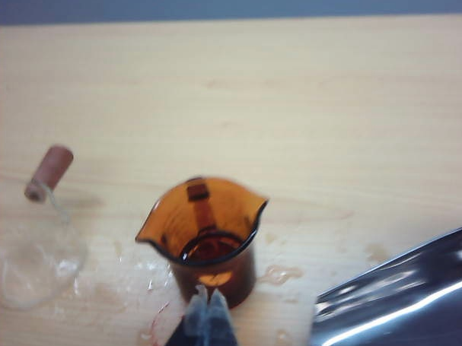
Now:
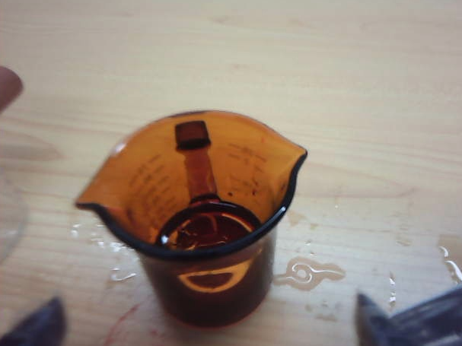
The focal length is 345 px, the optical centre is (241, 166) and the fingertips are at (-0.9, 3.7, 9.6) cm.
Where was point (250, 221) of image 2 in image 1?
[237, 242]
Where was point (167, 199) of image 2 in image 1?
[184, 231]
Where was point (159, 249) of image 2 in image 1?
[183, 261]
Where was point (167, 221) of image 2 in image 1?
[185, 245]
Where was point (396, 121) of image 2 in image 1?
[343, 163]
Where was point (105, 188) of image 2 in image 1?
[150, 229]
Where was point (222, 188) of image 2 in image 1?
[218, 223]
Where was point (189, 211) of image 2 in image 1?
[199, 238]
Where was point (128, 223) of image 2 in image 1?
[164, 247]
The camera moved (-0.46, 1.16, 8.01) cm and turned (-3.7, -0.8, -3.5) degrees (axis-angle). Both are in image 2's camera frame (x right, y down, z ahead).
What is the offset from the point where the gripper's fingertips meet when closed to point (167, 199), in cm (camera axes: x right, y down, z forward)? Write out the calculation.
Match in image 1: (184, 231)
Lens distortion: small
Without the rotation = (184, 231) rotated by (3.7, 0.8, 3.5) degrees = (186, 205)
Shift in x = 186 - 167 = 19 px
Pixels from centre = 186 - 241 = -55 px
Depth = (focal length × move right - pixels from centre × move ahead) / shift = (345 × (-0.46) - (-55) × 8.01) / 19 = (-158.7 - (-440.55)) / 19 = 281.85 / 19 = 14.8 cm
Right of the camera = (x - centre x) × depth / focal length = (167 - 241) × 14.8 / 345 = -3.2 cm
Down from the camera = (y - centre y) × depth / focal length = (199 - 166) × 14.8 / 345 = 1.4 cm
Offset = (right, down, depth) - fingertips = (-3.2, 1.4, 14.8) - (-0.9, 3.7, 9.6) = (-2.3, -2.3, 5.2) cm
Between the fingers? no
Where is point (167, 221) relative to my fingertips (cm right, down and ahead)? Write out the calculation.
Match in image 1: (185, 245)
Lens distortion: small
Without the rotation = (185, 245) rotated by (3.7, 0.8, 3.5) degrees = (187, 218)
Shift in x = 187 - 167 = 20 px
Pixels from centre = 187 - 241 = -54 px
Depth = (focal length × move right - pixels from centre × move ahead) / shift = (345 × (-0.46) - (-54) × 8.01) / 20 = (-158.7 - (-432.54)) / 20 = 273.84 / 20 = 13.7 cm
Right of the camera = (x - centre x) × depth / focal length = (167 - 241) × 13.7 / 345 = -2.9 cm
Down from the camera = (y - centre y) × depth / focal length = (221 - 166) × 13.7 / 345 = 2.2 cm
Offset = (right, down, depth) - fingertips = (-2.9, 2.2, 13.7) - (-0.9, 3.7, 9.6) = (-2.0, -1.5, 4.1) cm
Between the fingers? no
